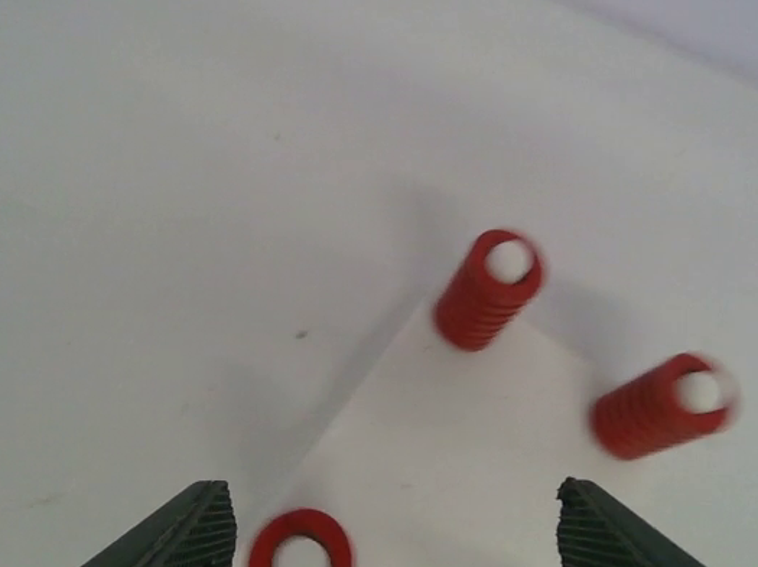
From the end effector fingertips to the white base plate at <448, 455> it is 13.8 cm.
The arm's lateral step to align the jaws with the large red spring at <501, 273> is 4.0 cm right.
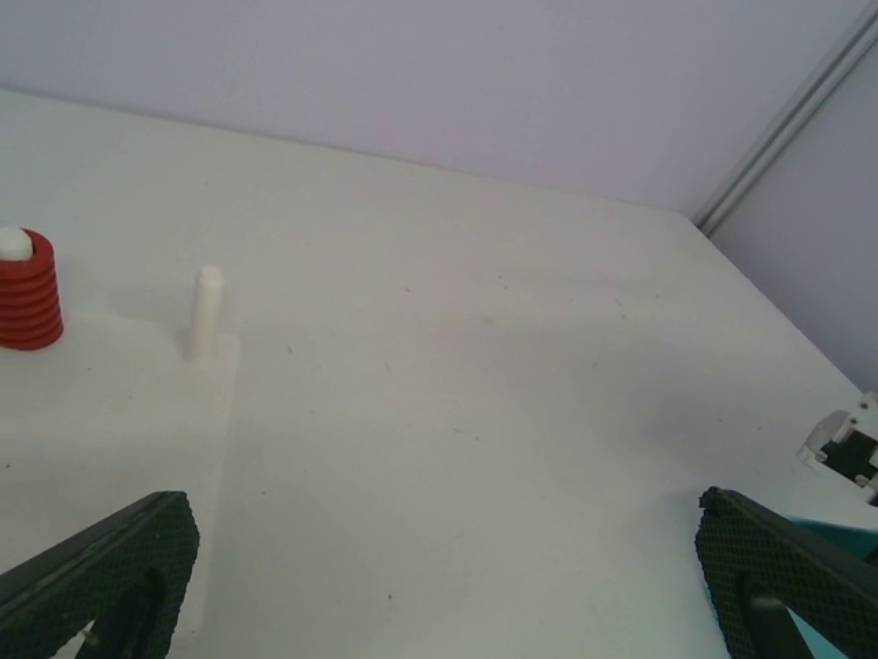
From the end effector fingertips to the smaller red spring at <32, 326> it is 24.5 cm.
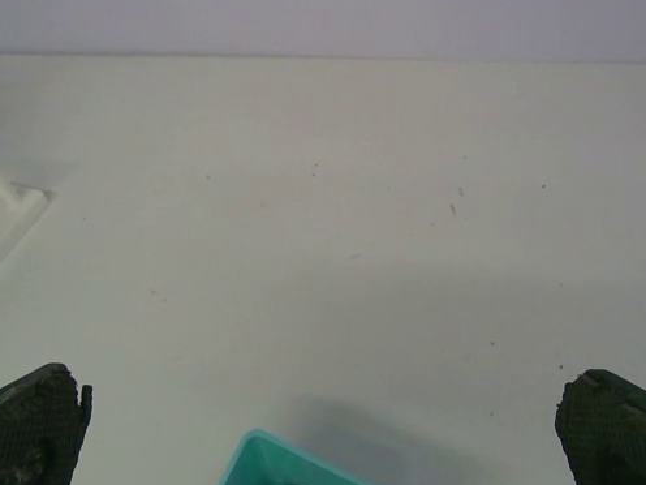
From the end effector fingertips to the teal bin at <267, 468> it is 21.6 cm.
